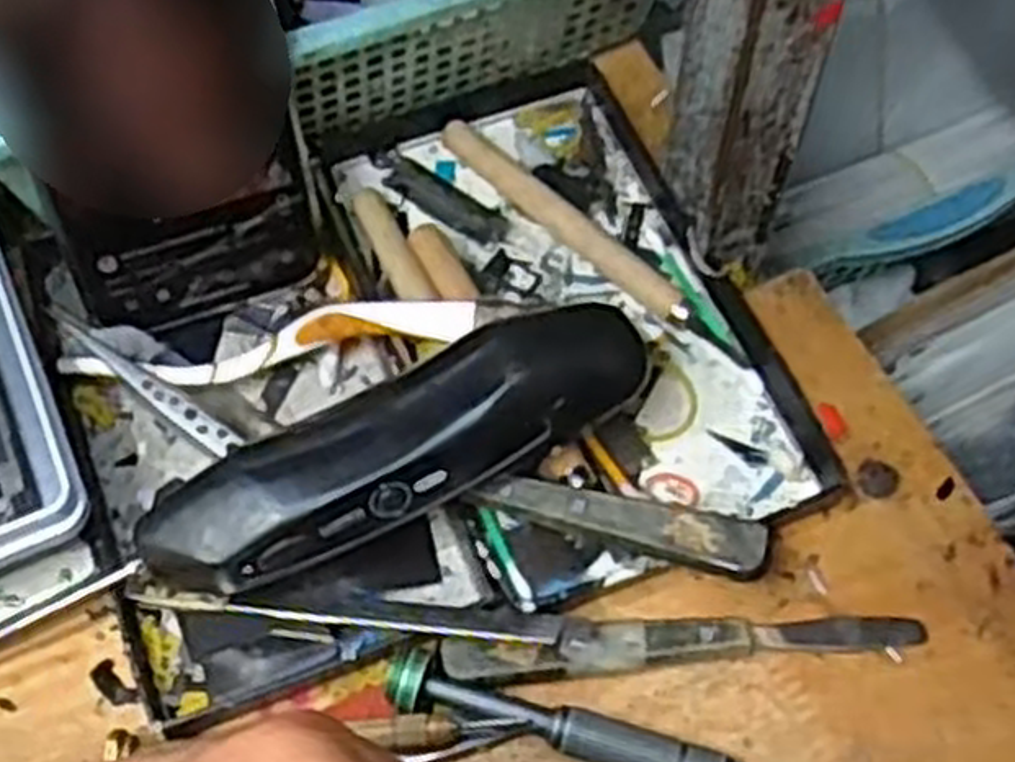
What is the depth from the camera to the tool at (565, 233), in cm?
41.2
